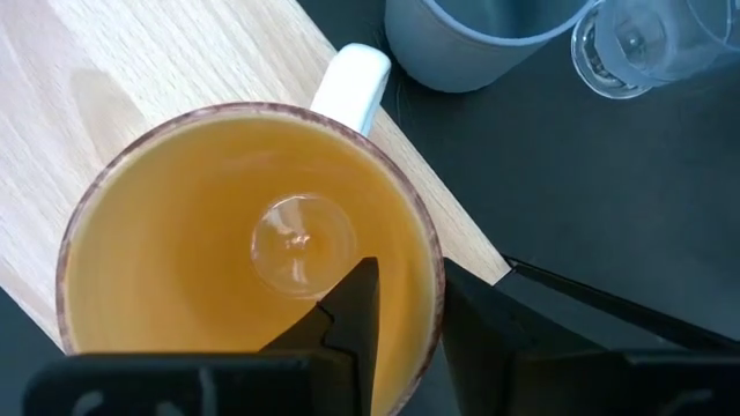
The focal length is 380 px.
point (419, 148) distance from lens ... 0.242 meters
point (468, 231) distance from lens ... 0.200 meters
the orange mug at (231, 231) distance from lens ... 0.150 meters
point (553, 310) distance from lens ... 0.255 meters
point (231, 242) distance from lens ... 0.152 meters
point (204, 172) distance from lens ... 0.114 meters
camera range to point (668, 206) ... 0.259 meters
